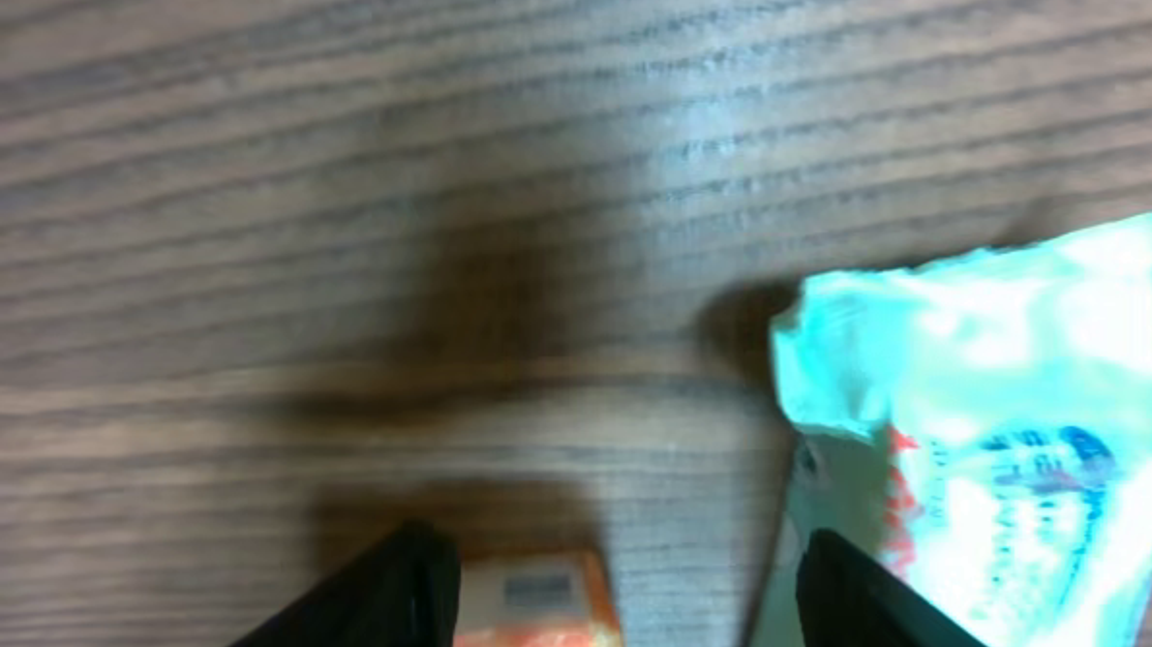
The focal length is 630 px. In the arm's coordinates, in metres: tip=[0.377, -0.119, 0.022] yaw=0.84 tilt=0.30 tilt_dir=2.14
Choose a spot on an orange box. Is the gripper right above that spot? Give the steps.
Orange box: pixel (533, 615)
Going straight down, the gripper lands at: (604, 485)
Offset right in the image: about -0.013 m
Offset up in the image: about -0.016 m
Image right, in the arm's axes = (cos(yaw), sin(yaw)) = (cos(0.84), sin(0.84)) = (0.667, 0.745)
Image up, in the arm's axes = (-sin(yaw), cos(yaw)) = (-0.745, 0.667)
Move = offset right * image right + offset up * image up = -0.013 * (0.667, 0.745) + (-0.016) * (-0.745, 0.667) = (0.003, -0.020) m
Target = tip + move = (0.377, -0.119) + (0.003, -0.020) = (0.380, -0.139) m
Distance to move = sqrt(0.003^2 + (-0.020)^2) = 0.02022 m
Lined up (within 0.02 m)? 0.02022 >= 0.02, so no
